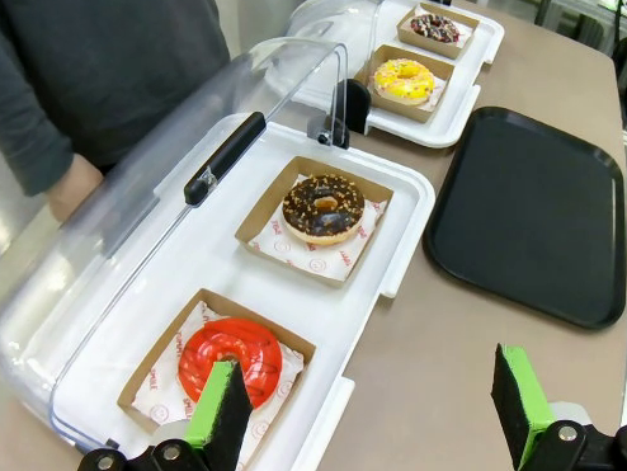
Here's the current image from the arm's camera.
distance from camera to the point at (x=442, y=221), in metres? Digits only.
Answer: 0.546
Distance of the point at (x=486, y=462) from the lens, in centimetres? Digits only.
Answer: 37.3
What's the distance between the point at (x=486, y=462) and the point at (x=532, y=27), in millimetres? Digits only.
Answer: 925
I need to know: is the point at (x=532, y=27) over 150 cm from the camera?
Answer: No
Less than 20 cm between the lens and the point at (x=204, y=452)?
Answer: Yes
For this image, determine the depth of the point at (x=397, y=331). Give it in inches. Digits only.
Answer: 18.0
